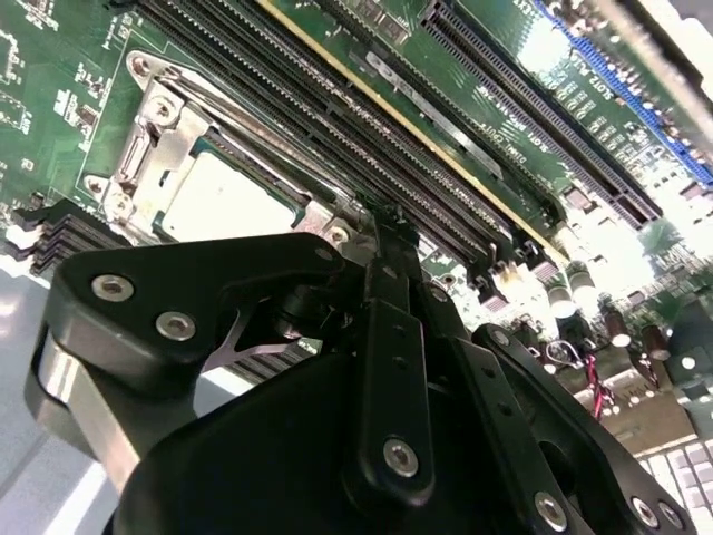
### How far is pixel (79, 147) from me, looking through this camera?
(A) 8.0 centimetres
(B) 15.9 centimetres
B

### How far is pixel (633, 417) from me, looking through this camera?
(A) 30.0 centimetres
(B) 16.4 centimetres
B

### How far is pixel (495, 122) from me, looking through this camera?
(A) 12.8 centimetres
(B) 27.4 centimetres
A

